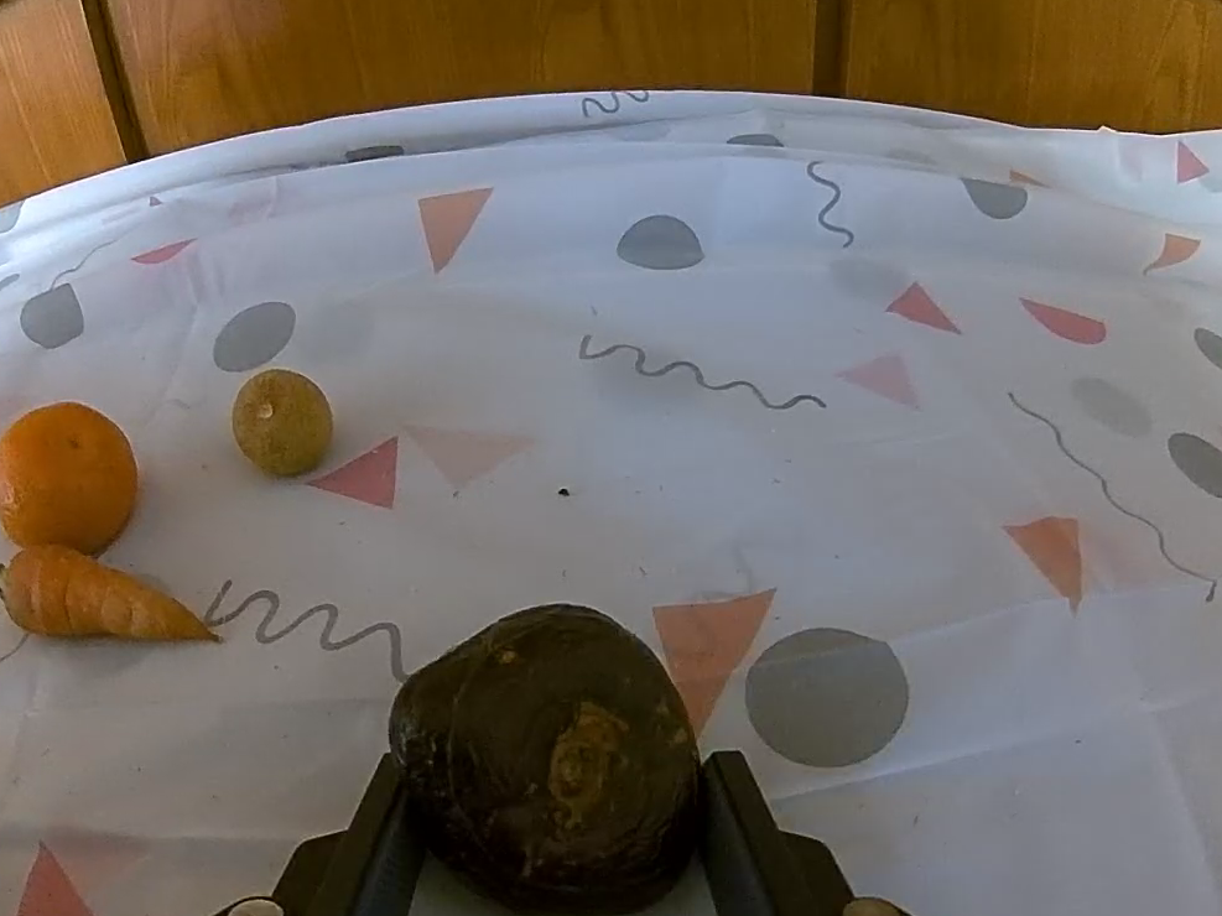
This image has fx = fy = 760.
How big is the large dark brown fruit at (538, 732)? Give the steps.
Actual span ≈ 4.7 cm
Edges: (495, 623), (611, 913)
Span in the image = √((611 - 495)² + (913 - 623)²) = 312 px
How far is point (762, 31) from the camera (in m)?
0.311
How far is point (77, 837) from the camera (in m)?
0.117
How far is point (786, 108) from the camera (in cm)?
32.3
